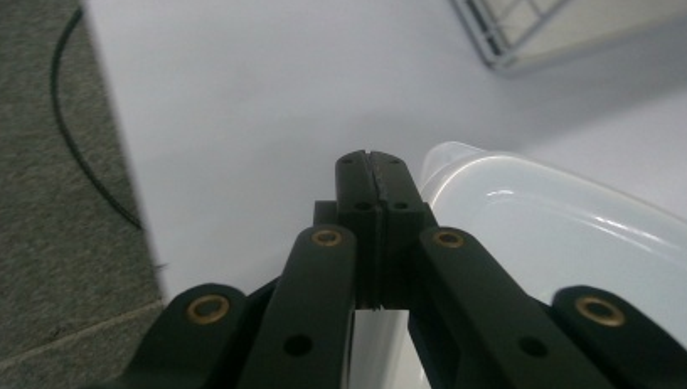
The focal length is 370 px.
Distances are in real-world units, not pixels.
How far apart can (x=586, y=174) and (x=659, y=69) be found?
9.2 centimetres

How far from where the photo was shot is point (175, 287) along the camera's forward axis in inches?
5.35

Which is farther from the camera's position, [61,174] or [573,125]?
[61,174]

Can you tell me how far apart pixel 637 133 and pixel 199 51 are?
0.230 m

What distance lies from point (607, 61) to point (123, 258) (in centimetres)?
94.1

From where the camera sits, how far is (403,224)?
0.083m

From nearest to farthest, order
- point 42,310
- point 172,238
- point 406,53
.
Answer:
1. point 172,238
2. point 406,53
3. point 42,310

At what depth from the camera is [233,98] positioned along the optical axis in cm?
15.7

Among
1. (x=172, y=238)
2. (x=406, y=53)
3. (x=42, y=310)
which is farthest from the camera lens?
(x=42, y=310)

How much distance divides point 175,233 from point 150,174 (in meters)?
0.026

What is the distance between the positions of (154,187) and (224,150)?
31 mm

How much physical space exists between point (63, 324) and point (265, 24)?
36.34 inches

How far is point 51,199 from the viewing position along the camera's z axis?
0.839 metres

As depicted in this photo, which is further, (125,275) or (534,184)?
(125,275)

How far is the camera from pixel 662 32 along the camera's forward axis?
22.0 centimetres

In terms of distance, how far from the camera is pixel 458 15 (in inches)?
7.57

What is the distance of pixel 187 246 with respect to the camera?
140mm

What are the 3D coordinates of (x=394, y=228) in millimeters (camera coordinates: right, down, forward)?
(12, 8, 83)

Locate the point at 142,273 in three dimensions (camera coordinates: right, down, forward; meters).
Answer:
(-0.466, 0.183, 0.841)

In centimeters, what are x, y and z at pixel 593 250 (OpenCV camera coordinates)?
(11.6, 2.6, 17.0)

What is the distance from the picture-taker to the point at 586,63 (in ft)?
0.666

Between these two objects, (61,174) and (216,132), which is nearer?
(216,132)

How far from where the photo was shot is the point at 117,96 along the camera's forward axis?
0.147 metres
